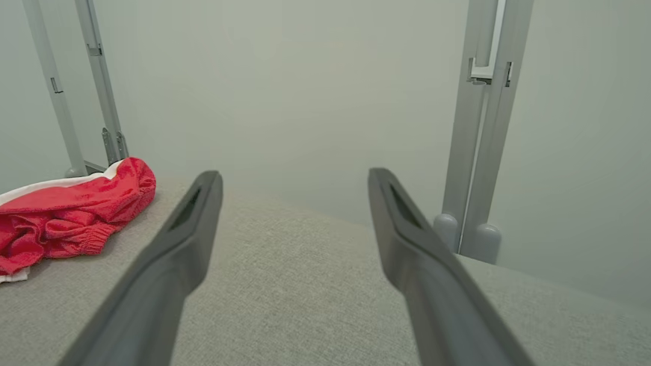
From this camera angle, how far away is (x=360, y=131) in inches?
26.69

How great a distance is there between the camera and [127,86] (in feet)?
3.27

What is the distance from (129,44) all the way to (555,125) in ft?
3.19

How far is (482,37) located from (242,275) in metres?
0.46

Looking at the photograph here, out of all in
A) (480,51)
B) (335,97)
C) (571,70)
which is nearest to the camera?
(571,70)

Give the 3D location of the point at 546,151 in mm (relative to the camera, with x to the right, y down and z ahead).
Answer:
(306, -45, 546)

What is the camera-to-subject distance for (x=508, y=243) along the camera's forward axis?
63.0cm

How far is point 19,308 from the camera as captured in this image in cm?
28.3

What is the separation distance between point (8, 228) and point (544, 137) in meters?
0.66

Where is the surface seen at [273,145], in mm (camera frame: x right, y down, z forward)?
(-112, -82, 797)

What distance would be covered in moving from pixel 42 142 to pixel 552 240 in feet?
3.24

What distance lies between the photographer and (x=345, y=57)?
63.4cm

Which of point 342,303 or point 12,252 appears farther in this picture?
point 12,252

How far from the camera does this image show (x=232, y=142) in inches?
33.90

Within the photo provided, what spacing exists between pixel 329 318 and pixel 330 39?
49.7cm

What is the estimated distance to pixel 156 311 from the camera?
0.07m

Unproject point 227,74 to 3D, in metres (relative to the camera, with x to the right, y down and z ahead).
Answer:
(-0.215, -0.240, 0.783)

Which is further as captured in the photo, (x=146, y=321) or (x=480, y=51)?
(x=480, y=51)

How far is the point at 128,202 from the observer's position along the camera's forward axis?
0.38 metres

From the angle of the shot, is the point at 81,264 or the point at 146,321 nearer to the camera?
the point at 146,321

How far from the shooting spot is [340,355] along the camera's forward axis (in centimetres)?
25.3

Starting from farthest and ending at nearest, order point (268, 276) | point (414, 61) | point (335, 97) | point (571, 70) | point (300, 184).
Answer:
point (300, 184) → point (335, 97) → point (414, 61) → point (571, 70) → point (268, 276)

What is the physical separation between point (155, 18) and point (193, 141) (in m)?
0.32
